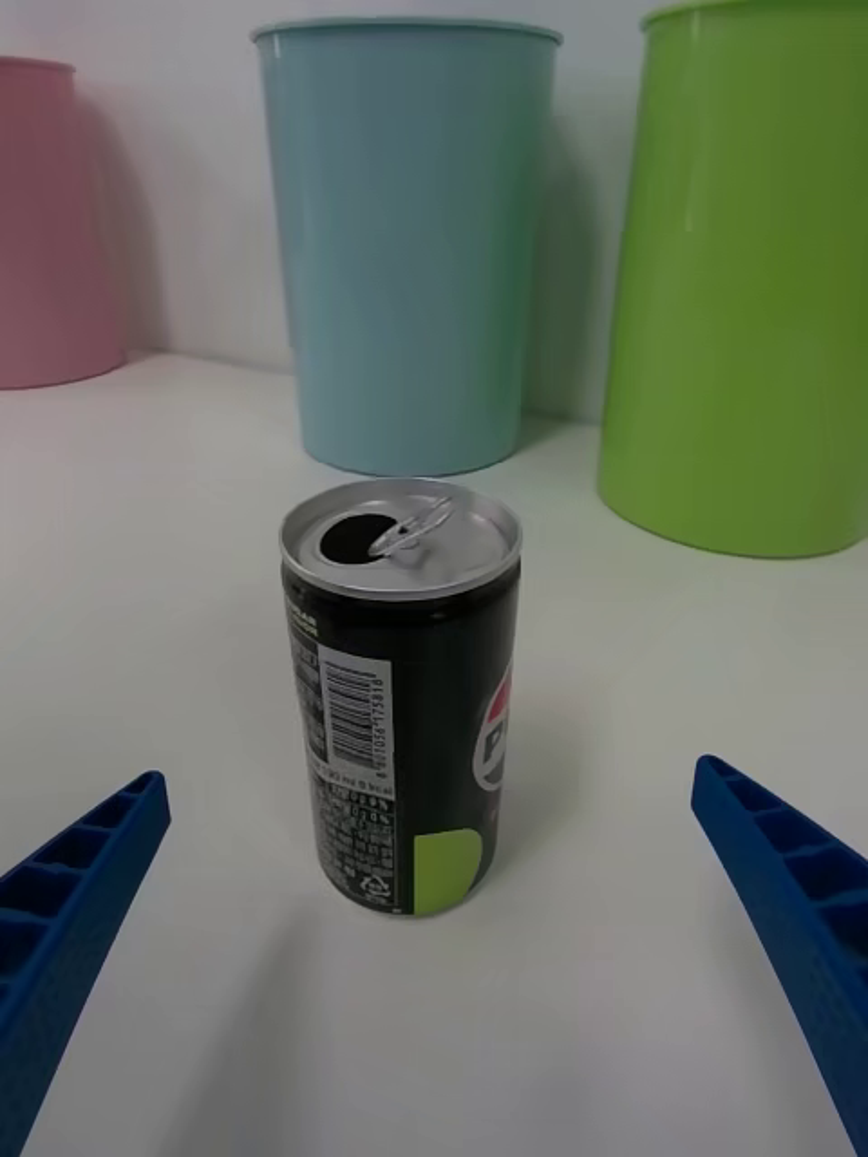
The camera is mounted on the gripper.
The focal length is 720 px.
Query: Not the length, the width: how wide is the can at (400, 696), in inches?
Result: roughly 2 inches
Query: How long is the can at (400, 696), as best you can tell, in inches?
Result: I'd put the can at (400, 696) at 4 inches.
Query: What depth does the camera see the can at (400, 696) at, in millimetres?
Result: 143 millimetres, roughly.
